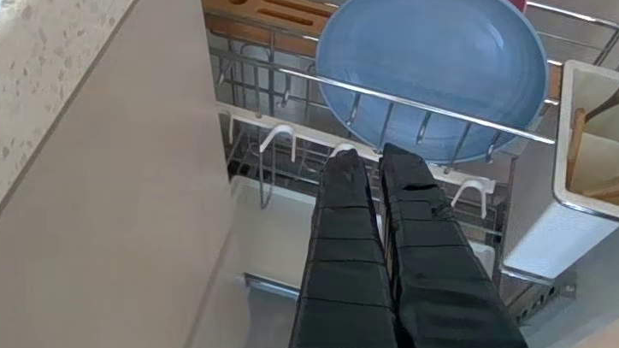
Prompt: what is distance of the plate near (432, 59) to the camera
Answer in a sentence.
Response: From where the picture was taken, the plate near (432, 59) is about 0.474 meters away.

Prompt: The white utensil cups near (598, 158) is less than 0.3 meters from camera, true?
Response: no

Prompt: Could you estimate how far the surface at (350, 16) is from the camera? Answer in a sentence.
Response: The depth of the surface at (350, 16) is 0.466 meters.

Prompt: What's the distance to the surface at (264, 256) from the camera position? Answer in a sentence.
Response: The estimated depth of the surface at (264, 256) from the camera is 0.840 meters.

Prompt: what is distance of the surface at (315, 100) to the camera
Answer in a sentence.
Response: The estimated depth of the surface at (315, 100) from the camera is 0.586 meters.

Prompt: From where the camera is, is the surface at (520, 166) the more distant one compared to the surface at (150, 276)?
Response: yes

